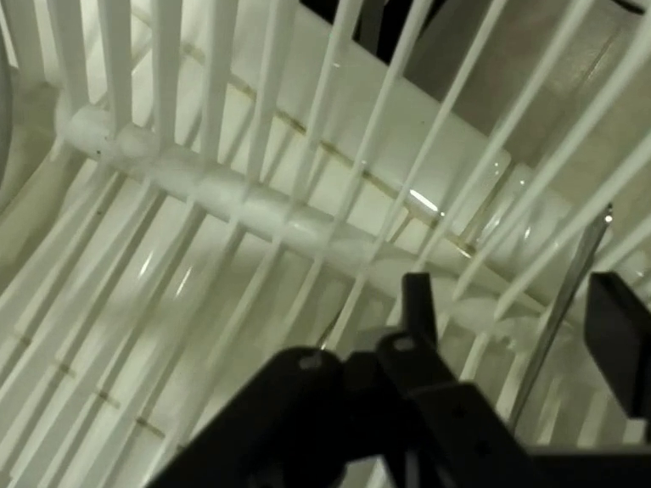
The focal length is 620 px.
Input: Report the depth value at the spot at pixel column 149, row 107.
A. 212 mm
B. 418 mm
C. 108 mm
Output: A
Input: Estimate how far the white bars seen at column 166, row 25 lies from the spot at pixel column 56, row 388 in the physical scene.
A. 553 mm
B. 256 mm
C. 119 mm
Output: C
Input: How far from the camera would you say the white bars seen at column 166, row 25 is?
A. 82 mm
B. 172 mm
Output: B
Input: How far does the spot at pixel column 56, row 388 lie from the point of view of this shot?
A. 210 mm
B. 114 mm
C. 388 mm
Output: A
Input: Is it the spot at pixel column 260, row 311 or the spot at pixel column 629, row 0 that's closer to the camera?
A. the spot at pixel column 260, row 311
B. the spot at pixel column 629, row 0
Output: B
